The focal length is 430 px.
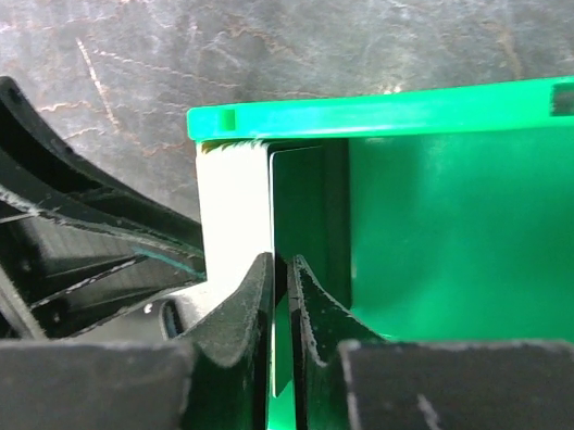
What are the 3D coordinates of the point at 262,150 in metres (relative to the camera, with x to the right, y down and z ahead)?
(-0.009, -0.023, 0.153)

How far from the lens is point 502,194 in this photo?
165mm

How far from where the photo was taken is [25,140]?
177mm

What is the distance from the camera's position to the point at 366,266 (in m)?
0.20

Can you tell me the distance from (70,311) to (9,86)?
0.10 metres

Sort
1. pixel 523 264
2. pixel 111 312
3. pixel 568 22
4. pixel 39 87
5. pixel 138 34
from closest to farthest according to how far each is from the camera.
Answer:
pixel 568 22, pixel 523 264, pixel 111 312, pixel 138 34, pixel 39 87

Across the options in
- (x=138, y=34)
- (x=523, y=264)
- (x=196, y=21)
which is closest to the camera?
(x=523, y=264)

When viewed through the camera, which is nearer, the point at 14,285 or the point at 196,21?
the point at 14,285

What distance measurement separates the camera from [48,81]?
30.4 cm

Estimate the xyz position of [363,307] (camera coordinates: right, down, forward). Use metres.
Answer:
(0.037, 0.045, 0.209)

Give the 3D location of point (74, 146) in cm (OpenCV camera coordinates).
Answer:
(-15.3, -5.0, 30.4)

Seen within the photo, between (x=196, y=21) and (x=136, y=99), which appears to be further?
(x=136, y=99)

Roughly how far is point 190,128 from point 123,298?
3.73 inches

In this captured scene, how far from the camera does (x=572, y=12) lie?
0.14 metres

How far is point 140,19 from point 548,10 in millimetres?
207

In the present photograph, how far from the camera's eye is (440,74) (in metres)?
0.17

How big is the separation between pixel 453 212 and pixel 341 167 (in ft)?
0.17

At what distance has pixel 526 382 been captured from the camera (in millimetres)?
32

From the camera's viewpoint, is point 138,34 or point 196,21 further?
point 138,34

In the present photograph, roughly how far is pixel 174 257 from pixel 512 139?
0.482 feet

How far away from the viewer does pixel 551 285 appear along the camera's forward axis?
164mm

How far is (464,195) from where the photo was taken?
0.17 m

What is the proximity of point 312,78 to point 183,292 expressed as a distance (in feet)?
0.52
